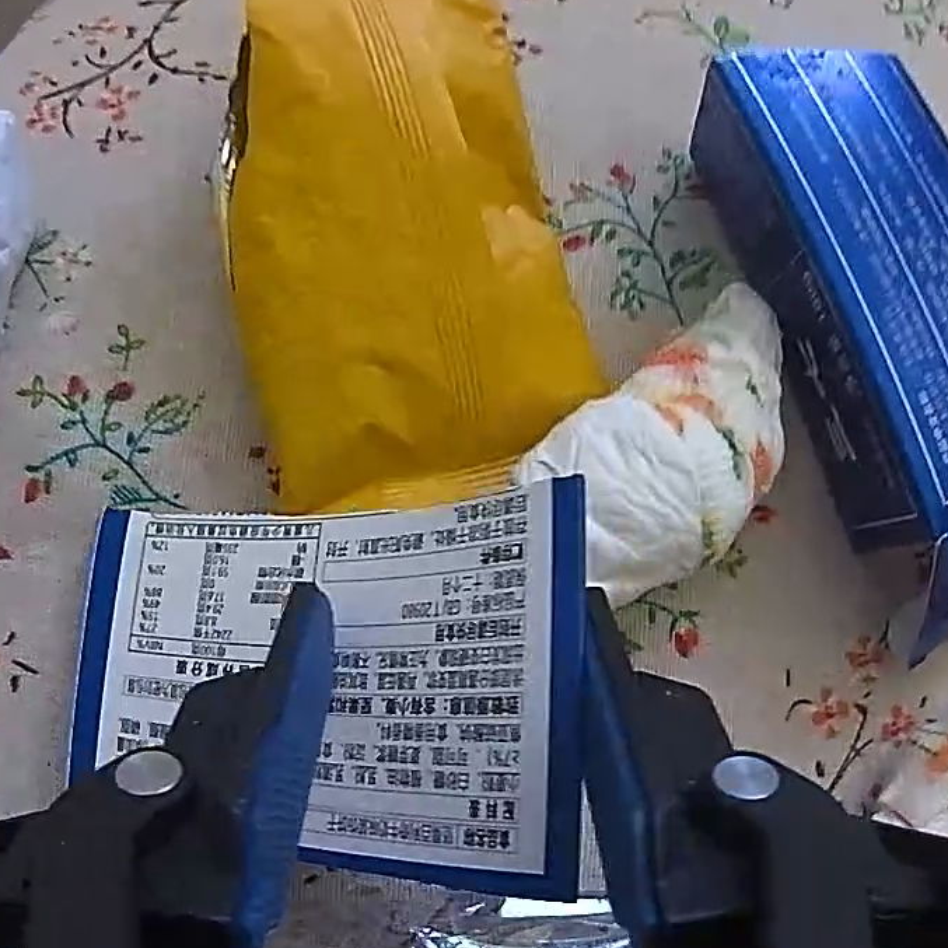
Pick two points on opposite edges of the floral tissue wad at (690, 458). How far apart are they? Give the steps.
Actual size ~ 3.5 cm
Opposite edges: (627, 380), (744, 524)
Apparent size = sqrt((744 - 627)**2 + (524 - 380)**2) = 186 px
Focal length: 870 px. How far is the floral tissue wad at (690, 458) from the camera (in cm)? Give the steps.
Distance = focal length * actual size / apparent size = 870 * 3.5 / 186 = 16.4 cm
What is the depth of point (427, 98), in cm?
15.8
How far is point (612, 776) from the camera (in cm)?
8.3
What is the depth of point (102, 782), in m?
0.07
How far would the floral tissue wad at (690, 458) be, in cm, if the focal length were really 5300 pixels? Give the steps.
Distance = focal length * actual size / apparent size = 5300 * 3.5 / 186 = 99.7 cm
